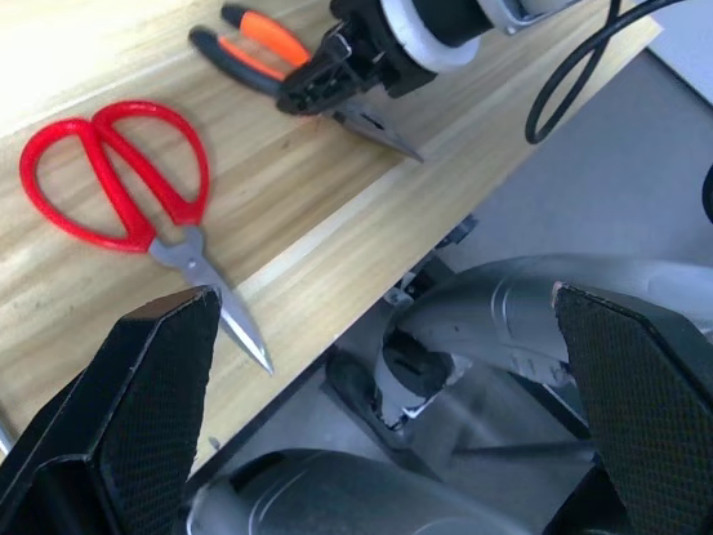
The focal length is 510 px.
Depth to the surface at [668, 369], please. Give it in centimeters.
~7.1 cm.
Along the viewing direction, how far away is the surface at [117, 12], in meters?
~0.316 m.
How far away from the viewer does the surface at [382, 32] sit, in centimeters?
~23.4 cm.
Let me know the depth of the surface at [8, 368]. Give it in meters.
~0.217 m.
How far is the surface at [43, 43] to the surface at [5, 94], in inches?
~1.7 in.
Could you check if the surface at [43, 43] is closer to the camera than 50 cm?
Yes.
